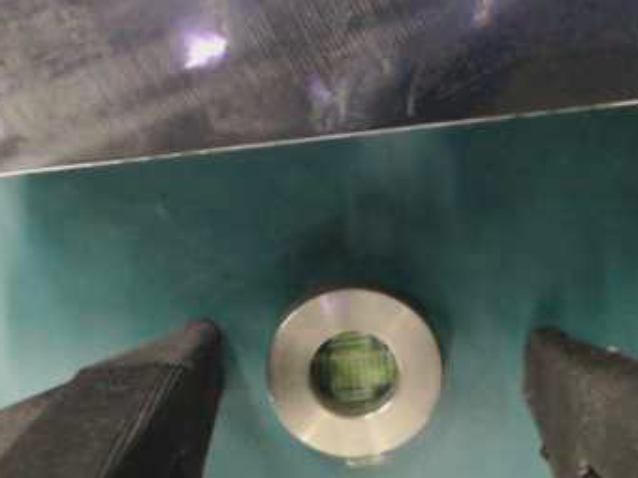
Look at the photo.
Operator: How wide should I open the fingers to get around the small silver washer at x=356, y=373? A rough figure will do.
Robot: About 23mm, judging by the image.
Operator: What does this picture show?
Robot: A shiny metal ring sits on a dark green surface between two dark gripper fingers, with a strip of metal across the top.
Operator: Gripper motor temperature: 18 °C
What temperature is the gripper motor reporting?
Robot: The gripper motor is reporting 18 °C.
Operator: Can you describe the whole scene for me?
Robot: The view looks closely at a teal-green surface with a round silver ring lying on it, and something green with a grid-like pattern shows through its hole. Two dark gripper fingers come in from the lower left and lower right. A scuffed, reflective metal piece runs along the top of the view.
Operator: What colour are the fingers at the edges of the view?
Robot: Dark grey or black
